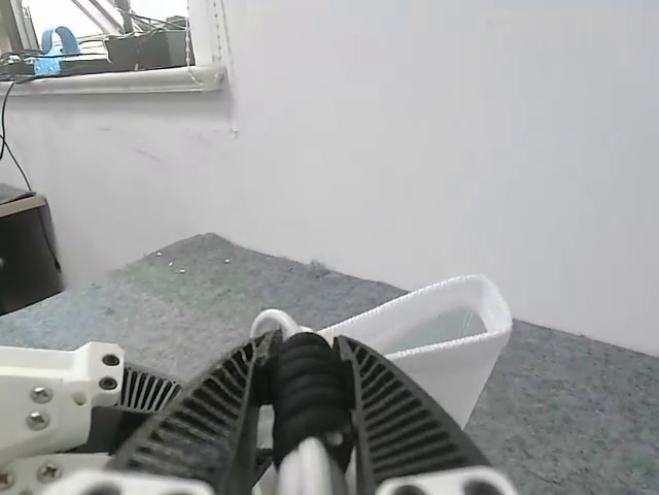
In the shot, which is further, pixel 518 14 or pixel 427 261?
pixel 427 261

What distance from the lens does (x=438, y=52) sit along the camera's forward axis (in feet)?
1.63

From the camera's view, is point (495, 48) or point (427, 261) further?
point (427, 261)

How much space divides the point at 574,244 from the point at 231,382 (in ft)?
1.54

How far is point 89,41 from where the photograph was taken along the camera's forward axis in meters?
1.03

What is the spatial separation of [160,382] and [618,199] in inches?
17.36

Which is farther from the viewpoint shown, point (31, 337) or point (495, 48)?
point (31, 337)

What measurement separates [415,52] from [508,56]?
0.10 metres

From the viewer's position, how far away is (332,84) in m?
0.59

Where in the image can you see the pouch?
[443,345]

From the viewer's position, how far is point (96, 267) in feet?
3.79

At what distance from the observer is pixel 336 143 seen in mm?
619

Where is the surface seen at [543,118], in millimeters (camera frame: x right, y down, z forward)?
(201, -128, 459)

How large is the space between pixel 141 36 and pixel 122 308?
0.51 meters

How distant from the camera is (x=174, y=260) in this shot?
0.79m

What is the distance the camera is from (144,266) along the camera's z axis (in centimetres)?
78.0

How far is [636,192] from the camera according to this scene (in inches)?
17.22

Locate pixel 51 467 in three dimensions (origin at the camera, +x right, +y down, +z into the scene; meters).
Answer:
(-0.082, 0.063, 0.132)
